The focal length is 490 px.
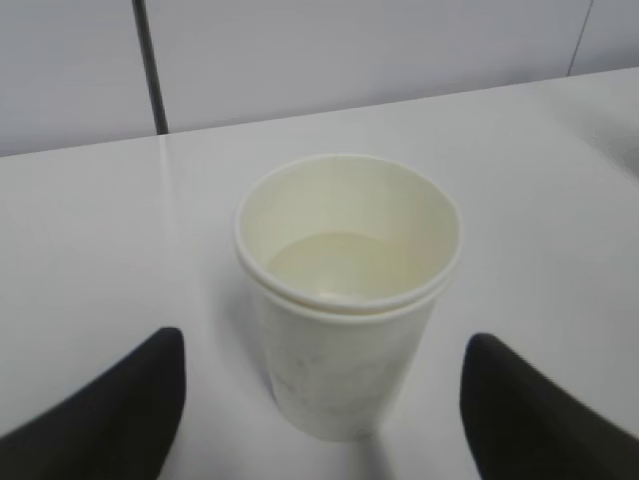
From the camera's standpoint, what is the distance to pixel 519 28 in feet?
1.451

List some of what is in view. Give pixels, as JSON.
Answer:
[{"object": "cup", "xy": [348, 301]}]

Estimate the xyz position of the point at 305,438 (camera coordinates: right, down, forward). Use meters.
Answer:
(-0.006, 0.086, 0.198)

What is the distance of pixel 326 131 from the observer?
0.389 meters

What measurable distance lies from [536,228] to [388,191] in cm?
16.1

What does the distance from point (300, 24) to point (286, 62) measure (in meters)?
0.029

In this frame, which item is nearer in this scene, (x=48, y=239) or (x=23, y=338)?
(x=23, y=338)

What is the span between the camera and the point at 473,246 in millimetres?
289

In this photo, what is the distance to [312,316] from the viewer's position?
0.142 m

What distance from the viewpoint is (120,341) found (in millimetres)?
232

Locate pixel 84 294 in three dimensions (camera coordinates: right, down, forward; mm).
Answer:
(-121, 36, 254)

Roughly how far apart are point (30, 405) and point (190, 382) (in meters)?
0.064

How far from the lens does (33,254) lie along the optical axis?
0.276 m

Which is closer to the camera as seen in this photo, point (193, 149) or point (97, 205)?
point (97, 205)

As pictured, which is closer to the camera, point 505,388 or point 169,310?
point 505,388

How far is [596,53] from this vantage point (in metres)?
0.495

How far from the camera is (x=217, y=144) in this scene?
0.373 m

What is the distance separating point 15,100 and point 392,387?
31.1 cm
